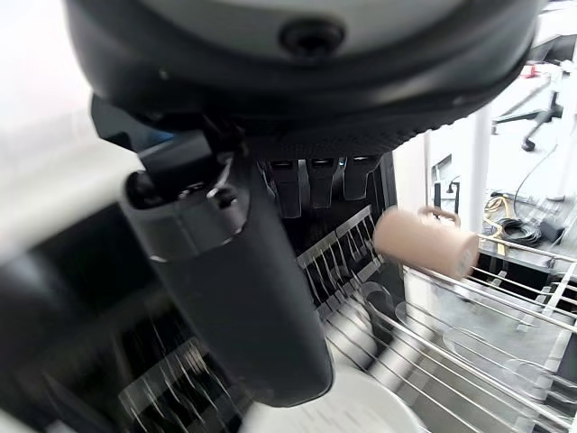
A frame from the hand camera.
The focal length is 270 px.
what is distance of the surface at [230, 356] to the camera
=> Around 0.069 m
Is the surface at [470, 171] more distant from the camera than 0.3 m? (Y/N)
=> Y
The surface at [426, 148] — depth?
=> Around 0.473 m
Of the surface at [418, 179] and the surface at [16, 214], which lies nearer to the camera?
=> The surface at [16, 214]
